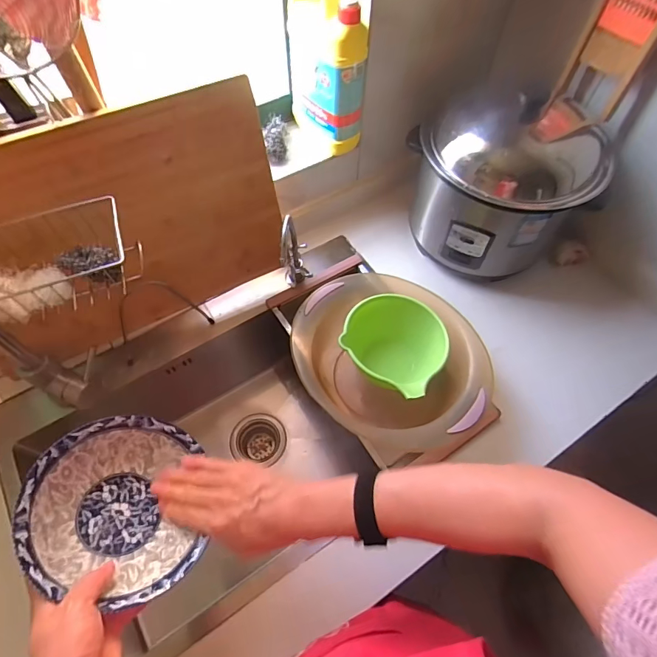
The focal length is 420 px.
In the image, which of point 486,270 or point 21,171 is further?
point 486,270

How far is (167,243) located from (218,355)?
354 millimetres

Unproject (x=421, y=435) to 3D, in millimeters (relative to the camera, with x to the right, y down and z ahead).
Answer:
(130, 149, 585)

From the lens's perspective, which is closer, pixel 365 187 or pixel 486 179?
pixel 486 179

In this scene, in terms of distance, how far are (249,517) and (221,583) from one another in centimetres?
80.7

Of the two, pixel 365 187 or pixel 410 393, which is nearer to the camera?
pixel 410 393

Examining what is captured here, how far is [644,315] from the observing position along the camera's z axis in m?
0.781

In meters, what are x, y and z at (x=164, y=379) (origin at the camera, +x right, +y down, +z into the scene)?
(-0.335, 0.103, 0.854)

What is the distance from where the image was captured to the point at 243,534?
0.416 metres

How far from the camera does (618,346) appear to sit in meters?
0.853

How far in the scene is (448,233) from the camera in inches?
27.91

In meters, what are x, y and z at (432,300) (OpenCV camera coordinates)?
(0.177, -0.049, 0.713)

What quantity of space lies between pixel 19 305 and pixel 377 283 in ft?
1.734

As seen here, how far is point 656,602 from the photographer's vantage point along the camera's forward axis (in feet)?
0.698

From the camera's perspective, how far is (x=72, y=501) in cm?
43.3

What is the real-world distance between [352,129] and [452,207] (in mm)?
220

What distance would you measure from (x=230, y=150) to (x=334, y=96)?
20.5cm

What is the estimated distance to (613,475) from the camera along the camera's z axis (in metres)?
1.121

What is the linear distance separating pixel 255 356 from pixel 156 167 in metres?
0.484

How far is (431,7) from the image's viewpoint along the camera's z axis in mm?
865

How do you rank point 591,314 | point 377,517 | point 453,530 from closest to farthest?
1. point 453,530
2. point 377,517
3. point 591,314

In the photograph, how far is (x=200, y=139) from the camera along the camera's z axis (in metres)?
0.538

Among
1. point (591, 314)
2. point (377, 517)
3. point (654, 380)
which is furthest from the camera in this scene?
point (591, 314)
